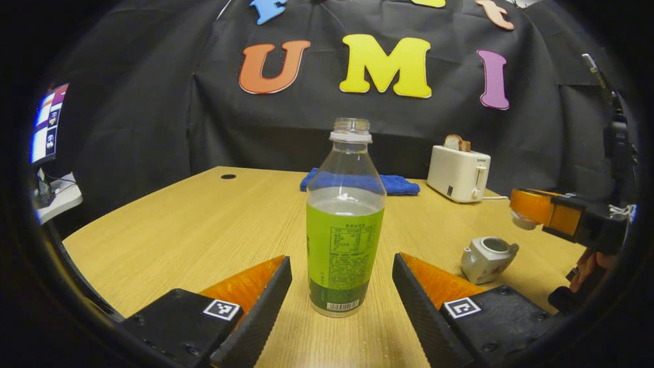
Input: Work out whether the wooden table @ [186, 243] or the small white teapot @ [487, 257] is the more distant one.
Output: the wooden table
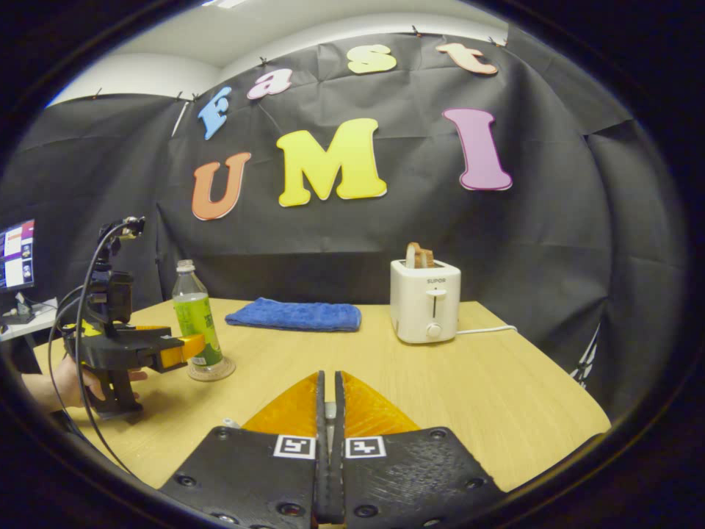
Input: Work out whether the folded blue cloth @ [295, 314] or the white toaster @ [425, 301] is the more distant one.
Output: the folded blue cloth
